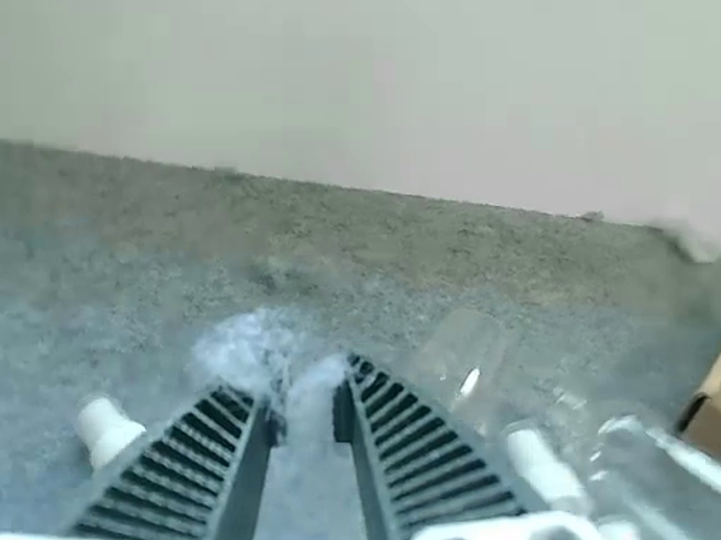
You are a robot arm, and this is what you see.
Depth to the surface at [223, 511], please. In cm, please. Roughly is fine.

9 cm.

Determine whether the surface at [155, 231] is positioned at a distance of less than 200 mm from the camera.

Nope.

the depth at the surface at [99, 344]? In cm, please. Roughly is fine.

29 cm.

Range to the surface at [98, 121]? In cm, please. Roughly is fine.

42 cm.

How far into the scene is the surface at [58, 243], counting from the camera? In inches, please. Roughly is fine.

14 in.

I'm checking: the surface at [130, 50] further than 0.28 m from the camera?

Yep.

